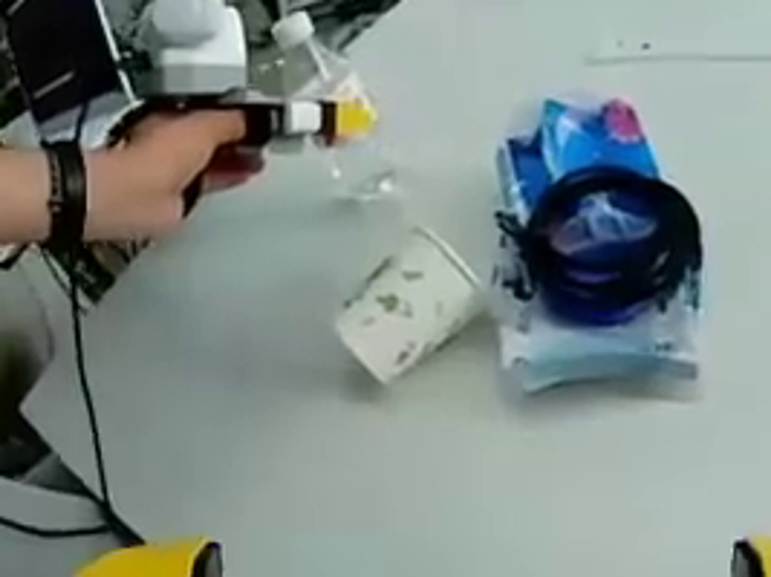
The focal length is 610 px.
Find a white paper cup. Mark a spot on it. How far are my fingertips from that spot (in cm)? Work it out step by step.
Where the fingertips would meet: at (510, 527), depth ~ 12.8 cm
White paper cup: at (405, 304), depth ~ 34.2 cm
Ahead = object depth - fingertip depth = 34.2 - 12.8 = 21.4 cm
Right of the fingertips ~ -4.1 cm
Down from the fingertips ~ -4.1 cm
Total distance = sqrt(ahead**2 + right**2 + down**2) = sqrt(21.4**2 + (-4.1)**2 + (-4.1)**2) = 22.2 cm
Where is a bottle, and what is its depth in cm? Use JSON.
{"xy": [324, 79], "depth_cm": 45.9}
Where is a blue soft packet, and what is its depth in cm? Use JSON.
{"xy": [590, 240], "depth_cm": 34.6}
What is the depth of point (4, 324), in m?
1.46
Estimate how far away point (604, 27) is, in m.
0.63
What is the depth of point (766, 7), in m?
0.55
